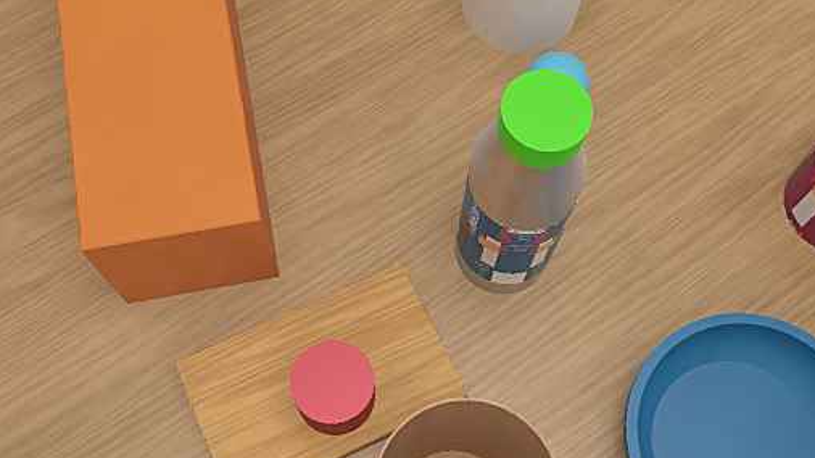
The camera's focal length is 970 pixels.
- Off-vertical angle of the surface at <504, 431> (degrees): 5 deg
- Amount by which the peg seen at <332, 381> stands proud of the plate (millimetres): 28 mm
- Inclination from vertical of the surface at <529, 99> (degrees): 90 deg
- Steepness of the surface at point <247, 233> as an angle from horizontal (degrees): 90 deg
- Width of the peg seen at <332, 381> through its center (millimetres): 33 mm
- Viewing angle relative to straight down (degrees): 21 deg
